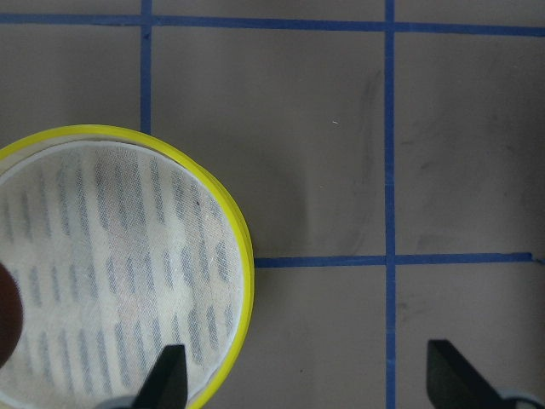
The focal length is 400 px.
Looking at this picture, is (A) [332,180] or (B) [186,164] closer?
(B) [186,164]

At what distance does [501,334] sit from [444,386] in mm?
339

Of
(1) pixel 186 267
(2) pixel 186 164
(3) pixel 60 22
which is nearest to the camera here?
(2) pixel 186 164

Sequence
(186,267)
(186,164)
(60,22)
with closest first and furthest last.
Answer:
(186,164), (186,267), (60,22)

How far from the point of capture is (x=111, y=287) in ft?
1.00

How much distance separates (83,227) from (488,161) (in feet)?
1.26

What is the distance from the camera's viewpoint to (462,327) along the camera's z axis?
40.5 centimetres

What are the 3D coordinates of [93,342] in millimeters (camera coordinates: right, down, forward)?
(-136, 104, 297)

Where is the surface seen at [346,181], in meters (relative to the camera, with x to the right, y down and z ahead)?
(0.072, -0.023, 0.397)

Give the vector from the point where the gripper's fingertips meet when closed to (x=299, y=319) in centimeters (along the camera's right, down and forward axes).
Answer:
(1.3, 5.6, 23.4)

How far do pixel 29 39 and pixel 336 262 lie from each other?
1.205ft

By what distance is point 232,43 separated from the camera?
1.276ft

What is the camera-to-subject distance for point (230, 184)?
0.39 meters

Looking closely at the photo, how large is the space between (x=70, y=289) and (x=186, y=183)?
4.71 inches

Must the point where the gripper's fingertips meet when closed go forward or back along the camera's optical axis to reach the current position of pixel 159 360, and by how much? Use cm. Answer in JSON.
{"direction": "back", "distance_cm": 3.0}

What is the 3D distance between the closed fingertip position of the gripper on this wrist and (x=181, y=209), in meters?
0.17

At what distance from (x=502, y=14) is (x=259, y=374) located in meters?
0.44

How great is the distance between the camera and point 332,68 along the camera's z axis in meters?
0.40

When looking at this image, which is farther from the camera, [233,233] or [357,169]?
[357,169]

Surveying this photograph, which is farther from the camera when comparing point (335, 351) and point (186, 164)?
point (335, 351)

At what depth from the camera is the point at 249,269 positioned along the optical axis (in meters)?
0.28

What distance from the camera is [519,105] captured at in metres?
0.41

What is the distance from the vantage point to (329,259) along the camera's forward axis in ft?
1.30

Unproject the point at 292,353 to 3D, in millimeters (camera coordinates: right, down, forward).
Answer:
(18, 147, 393)

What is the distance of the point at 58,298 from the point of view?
0.980 feet

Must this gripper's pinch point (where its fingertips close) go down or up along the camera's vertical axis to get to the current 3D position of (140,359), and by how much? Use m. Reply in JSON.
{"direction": "down", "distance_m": 0.059}

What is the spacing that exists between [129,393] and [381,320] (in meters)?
0.24
